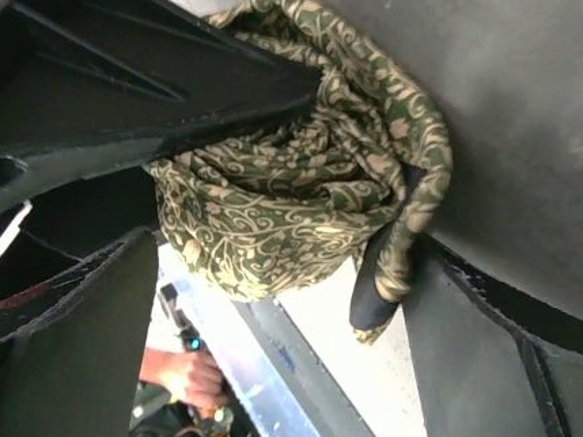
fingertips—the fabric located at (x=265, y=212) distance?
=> 0.9 inches
